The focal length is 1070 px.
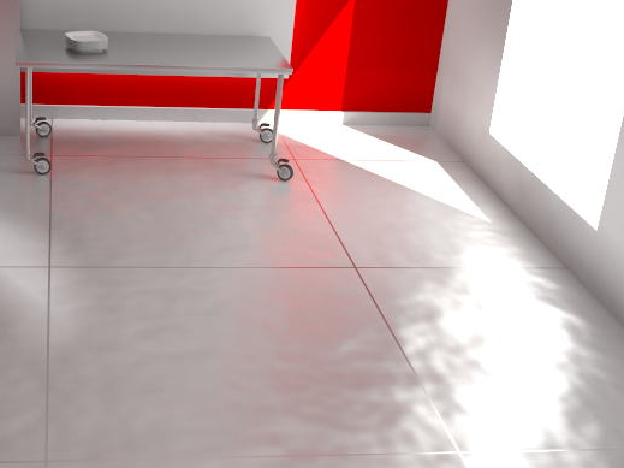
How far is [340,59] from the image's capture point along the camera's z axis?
720cm

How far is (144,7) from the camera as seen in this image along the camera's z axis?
6.45 meters

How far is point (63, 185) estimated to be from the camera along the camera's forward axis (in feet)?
19.3

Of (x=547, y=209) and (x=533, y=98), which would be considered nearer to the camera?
(x=547, y=209)

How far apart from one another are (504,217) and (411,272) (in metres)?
1.02

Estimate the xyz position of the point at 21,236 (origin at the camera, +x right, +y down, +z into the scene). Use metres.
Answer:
(-1.46, 0.01, 5.25)

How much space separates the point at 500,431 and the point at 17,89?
375 centimetres

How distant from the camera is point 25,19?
6321 mm

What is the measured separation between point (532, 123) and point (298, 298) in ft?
7.63

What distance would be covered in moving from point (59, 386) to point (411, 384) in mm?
1414

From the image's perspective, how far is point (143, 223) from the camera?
219 inches

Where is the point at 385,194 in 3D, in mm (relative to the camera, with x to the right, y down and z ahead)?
(421, -232, 6279)

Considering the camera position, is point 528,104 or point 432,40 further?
point 432,40

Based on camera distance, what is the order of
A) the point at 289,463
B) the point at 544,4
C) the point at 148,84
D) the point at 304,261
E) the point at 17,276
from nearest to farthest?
the point at 289,463, the point at 17,276, the point at 304,261, the point at 544,4, the point at 148,84

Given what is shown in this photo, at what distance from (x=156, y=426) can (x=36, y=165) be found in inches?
99.3

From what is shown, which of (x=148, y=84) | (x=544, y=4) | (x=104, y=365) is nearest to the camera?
(x=104, y=365)

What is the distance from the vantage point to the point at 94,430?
152 inches

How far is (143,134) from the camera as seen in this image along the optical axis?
22.3 ft

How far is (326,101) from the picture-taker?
7.30 m

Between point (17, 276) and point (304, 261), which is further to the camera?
point (304, 261)

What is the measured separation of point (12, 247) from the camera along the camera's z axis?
16.8 feet

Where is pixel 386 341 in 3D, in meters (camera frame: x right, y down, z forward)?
(0.32, 0.46, 4.70)

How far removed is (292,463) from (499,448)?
798 millimetres
